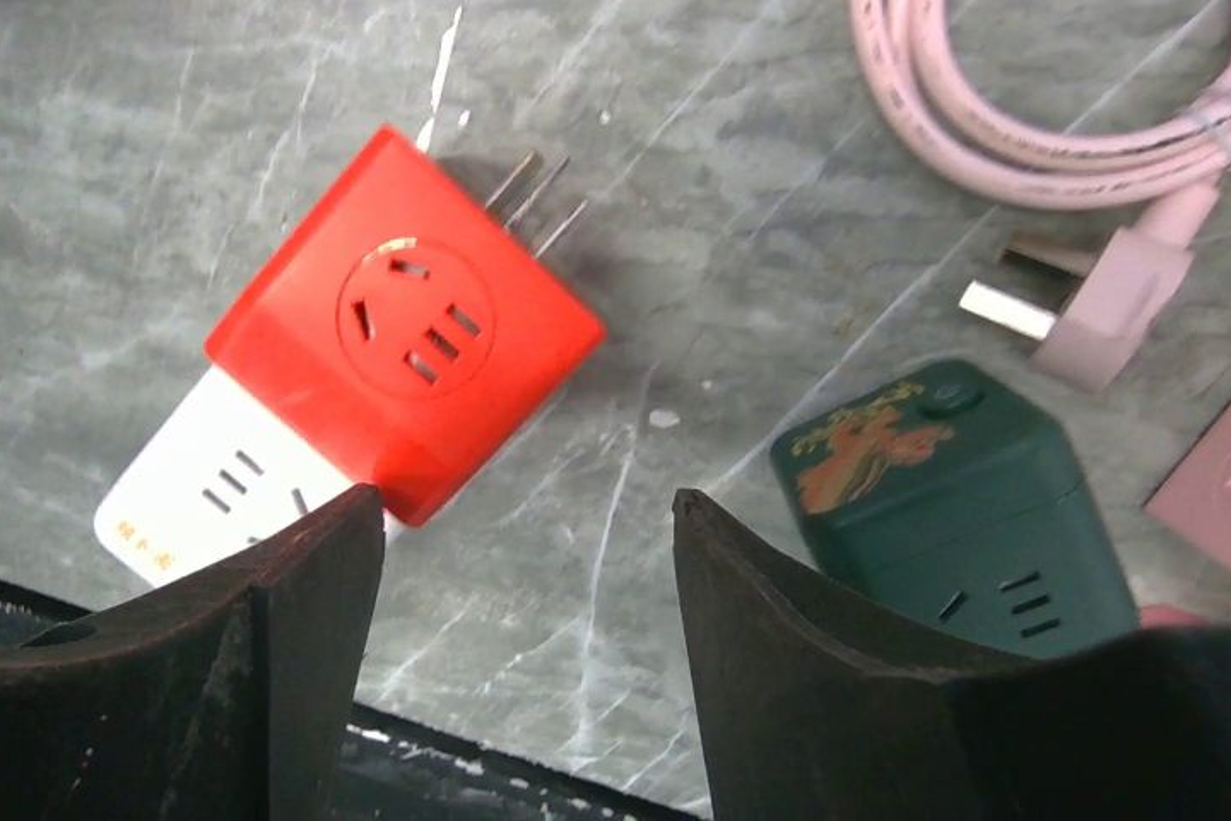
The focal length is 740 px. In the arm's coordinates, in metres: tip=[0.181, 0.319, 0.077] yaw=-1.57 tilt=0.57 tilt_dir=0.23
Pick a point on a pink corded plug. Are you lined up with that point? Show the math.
Pink corded plug: at (1089, 317)
Where the gripper would land: (569, 400)
Offset right in the picture ~ 0.116 m
Offset up in the picture ~ 0.034 m
Picture right, in the arm's axes = (cos(yaw), sin(yaw)) = (cos(-1.57), sin(-1.57)) = (0.001, -1.000)
Picture up, in the arm's axes = (-sin(yaw), cos(yaw)) = (1.000, 0.001)
Move = offset right * picture right + offset up * picture up = 0.116 * (0.001, -1.000) + 0.034 * (1.000, 0.001) = (0.034, -0.116) m
Target = tip + move = (0.181, 0.319) + (0.034, -0.116) = (0.215, 0.203) m
Distance to move = sqrt(0.034**2 + (-0.116)**2) = 0.121 m
Lined up (within 0.02 m)? 0.121 >= 0.02, so no
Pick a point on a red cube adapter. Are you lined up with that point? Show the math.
Red cube adapter: at (404, 327)
Where the gripper would land: (569, 400)
Offset right in the picture ~ -0.024 m
Offset up in the picture ~ 0.035 m
Picture right, in the arm's axes = (cos(yaw), sin(yaw)) = (cos(-1.57), sin(-1.57)) = (0.001, -1.000)
Picture up, in the arm's axes = (-sin(yaw), cos(yaw)) = (1.000, 0.001)
Move = offset right * picture right + offset up * picture up = -0.024 * (0.001, -1.000) + 0.035 * (1.000, 0.001) = (0.035, 0.024) m
Target = tip + move = (0.181, 0.319) + (0.035, 0.024) = (0.216, 0.343) m
Distance to move = sqrt(0.035**2 + 0.024**2) = 0.042 m
Lined up (within 0.02 m)? 0.042 >= 0.02, so no
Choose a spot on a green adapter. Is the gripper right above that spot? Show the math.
Green adapter: at (946, 479)
Where the gripper would land: (569, 400)
Offset right in the picture ~ 0.084 m
Offset up in the picture ~ 0.003 m
Picture right, in the arm's axes = (cos(yaw), sin(yaw)) = (cos(-1.57), sin(-1.57)) = (0.001, -1.000)
Picture up, in the arm's axes = (-sin(yaw), cos(yaw)) = (1.000, 0.001)
Move = offset right * picture right + offset up * picture up = 0.084 * (0.001, -1.000) + 0.003 * (1.000, 0.001) = (0.003, -0.084) m
Target = tip + move = (0.181, 0.319) + (0.003, -0.084) = (0.184, 0.235) m
Distance to move = sqrt(0.003**2 + (-0.084)**2) = 0.084 m
Lined up (within 0.02 m)? 0.084 >= 0.02, so no
